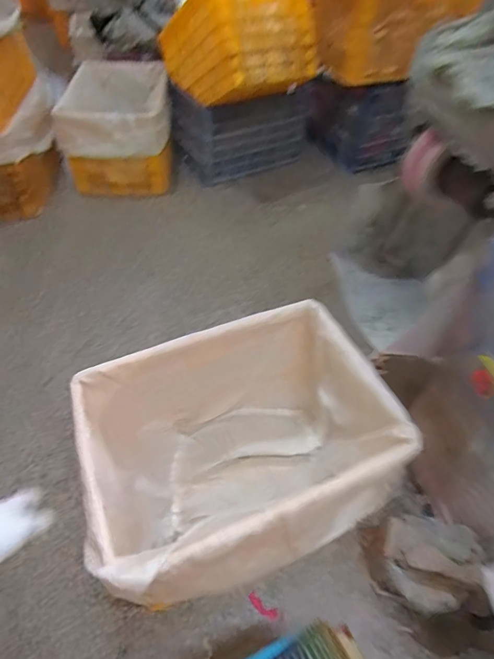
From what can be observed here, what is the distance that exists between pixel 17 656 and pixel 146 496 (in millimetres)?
436

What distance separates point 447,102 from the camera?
2.492 ft

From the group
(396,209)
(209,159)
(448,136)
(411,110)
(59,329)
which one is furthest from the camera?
(209,159)

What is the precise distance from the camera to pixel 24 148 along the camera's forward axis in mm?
1753

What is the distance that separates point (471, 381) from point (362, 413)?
26.5cm

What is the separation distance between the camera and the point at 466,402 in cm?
94.2

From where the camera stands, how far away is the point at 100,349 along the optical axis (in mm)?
1522

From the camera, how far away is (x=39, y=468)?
3.980 feet

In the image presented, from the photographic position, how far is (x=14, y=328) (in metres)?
1.448

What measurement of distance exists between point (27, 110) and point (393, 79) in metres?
1.858

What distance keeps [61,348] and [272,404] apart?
80.1 cm

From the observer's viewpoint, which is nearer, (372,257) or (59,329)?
(372,257)

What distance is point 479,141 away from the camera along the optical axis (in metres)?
0.727

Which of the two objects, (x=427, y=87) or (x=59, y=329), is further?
(x=59, y=329)

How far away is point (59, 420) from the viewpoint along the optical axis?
4.306 feet

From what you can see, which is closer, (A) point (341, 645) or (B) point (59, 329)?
(A) point (341, 645)

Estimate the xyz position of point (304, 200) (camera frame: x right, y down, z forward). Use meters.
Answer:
(0.288, -0.650, 2.051)

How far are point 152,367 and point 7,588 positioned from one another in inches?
25.56

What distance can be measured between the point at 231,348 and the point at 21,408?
73.7cm

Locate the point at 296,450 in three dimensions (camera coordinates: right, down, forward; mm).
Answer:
(146, 360, 1211)

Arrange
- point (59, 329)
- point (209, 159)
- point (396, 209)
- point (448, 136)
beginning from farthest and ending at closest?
point (209, 159) > point (59, 329) > point (396, 209) > point (448, 136)

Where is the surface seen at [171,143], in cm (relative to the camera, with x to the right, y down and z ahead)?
(-39.1, -96.1, 211.2)

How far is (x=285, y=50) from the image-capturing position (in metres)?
1.858
